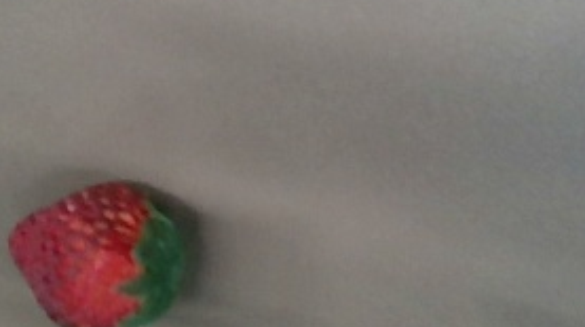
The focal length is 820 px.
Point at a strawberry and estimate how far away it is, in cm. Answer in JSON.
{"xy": [100, 258], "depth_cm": 17.0}
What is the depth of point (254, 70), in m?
0.185
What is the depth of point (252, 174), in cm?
19.1
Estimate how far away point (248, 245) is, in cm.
19.5
